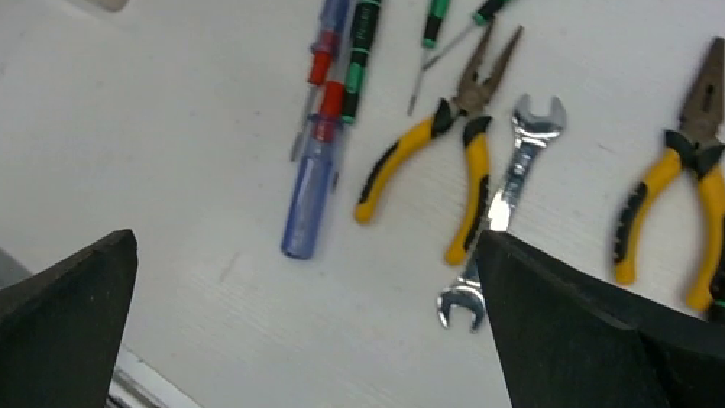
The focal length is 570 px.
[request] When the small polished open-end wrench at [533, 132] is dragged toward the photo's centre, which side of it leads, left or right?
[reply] Left
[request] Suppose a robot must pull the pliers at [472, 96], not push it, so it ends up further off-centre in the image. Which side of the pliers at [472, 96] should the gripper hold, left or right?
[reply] Right
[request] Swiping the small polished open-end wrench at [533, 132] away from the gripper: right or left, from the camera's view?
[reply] Right
